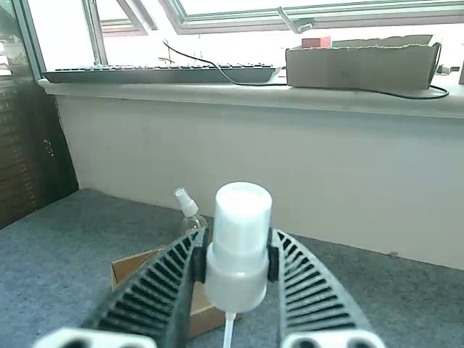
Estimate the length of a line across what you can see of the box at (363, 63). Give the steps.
Physical size ≈ 17.7 cm
Edges: (287, 66), (436, 61)
Size in pixels = √((436 - 287)² + (66 - 61)²) = 149 px
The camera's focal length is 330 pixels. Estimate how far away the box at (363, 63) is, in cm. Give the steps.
Distance = focal length × physical size / size in pixels = 330 × 17.7 / 149 = 39.2 cm
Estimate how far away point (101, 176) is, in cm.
77.8
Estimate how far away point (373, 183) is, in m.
0.49
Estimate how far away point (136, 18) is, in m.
0.84
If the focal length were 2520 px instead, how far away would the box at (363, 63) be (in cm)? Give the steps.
Distance = focal length × physical size / size in pixels = 2520 × 17.7 / 149 = 299.4 cm
